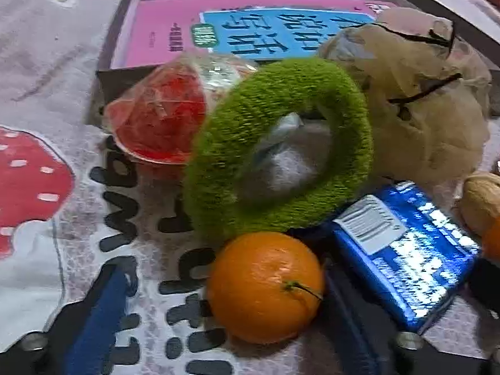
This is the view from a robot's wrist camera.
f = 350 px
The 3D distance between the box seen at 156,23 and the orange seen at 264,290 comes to 10 in.
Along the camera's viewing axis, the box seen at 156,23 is 11 in out.
